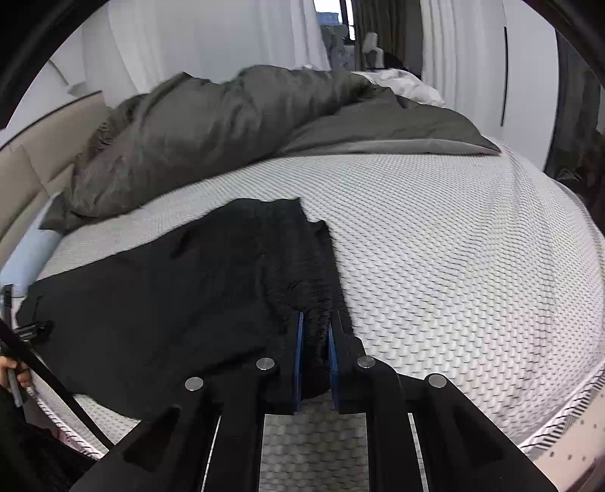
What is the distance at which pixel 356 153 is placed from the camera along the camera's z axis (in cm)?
45.8

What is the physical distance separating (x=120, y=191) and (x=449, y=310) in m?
0.782

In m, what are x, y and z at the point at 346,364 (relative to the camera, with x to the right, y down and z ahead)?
(0.012, 0.037, 0.076)

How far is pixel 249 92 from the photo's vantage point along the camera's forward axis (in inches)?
16.92

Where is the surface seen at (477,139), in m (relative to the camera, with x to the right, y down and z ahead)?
(0.386, -0.283, 0.382)

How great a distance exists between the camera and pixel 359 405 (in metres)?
0.063

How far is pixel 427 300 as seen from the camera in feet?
0.635

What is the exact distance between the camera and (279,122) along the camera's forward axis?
0.466 meters

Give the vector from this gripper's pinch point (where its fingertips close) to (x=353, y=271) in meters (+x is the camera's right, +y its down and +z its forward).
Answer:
(0.040, -0.025, 0.102)

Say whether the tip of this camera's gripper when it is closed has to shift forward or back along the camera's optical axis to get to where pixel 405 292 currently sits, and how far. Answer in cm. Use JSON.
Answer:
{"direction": "forward", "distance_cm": 7.4}

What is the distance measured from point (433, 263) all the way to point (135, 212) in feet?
2.185

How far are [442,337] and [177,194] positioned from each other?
0.578 metres

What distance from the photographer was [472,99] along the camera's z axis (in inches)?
42.67

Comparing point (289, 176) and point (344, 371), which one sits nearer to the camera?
point (344, 371)

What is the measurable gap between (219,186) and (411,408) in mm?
500

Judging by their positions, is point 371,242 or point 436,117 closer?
point 371,242

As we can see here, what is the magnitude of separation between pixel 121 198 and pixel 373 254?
0.691m

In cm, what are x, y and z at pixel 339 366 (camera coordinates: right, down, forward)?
(1.0, 3.7, 7.5)

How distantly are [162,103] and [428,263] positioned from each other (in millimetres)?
706

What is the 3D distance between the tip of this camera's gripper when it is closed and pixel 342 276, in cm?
10.6

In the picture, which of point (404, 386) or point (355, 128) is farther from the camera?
point (355, 128)

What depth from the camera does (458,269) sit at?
210 millimetres

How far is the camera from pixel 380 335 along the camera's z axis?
0.178 m

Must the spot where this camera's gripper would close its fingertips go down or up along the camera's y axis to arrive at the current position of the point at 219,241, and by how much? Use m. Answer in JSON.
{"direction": "up", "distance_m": 0.057}

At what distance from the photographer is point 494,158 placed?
37.2 cm

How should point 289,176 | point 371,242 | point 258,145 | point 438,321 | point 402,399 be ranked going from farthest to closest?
point 258,145
point 289,176
point 371,242
point 438,321
point 402,399

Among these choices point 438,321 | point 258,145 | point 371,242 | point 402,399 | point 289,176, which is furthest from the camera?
point 258,145
